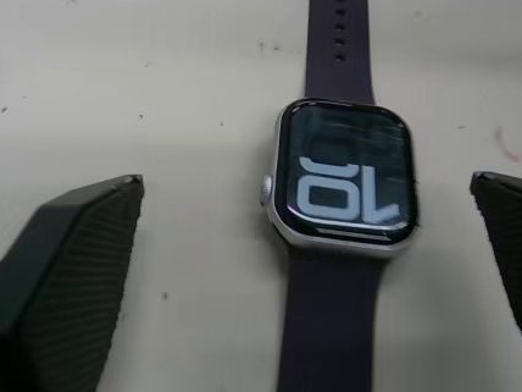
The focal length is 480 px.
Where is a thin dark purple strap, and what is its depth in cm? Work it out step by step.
Position in the image: (338, 34)
Endpoints: (310, 7), (367, 7)
Size in pixels = 367 - 310 = 57 px
Physical size ~ 2.1 cm
Depth = focal length * physical size / size in pixels = 480 * 2.1 / 57 = 17.7 cm
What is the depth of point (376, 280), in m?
0.12
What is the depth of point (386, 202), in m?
0.11
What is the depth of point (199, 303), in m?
0.11
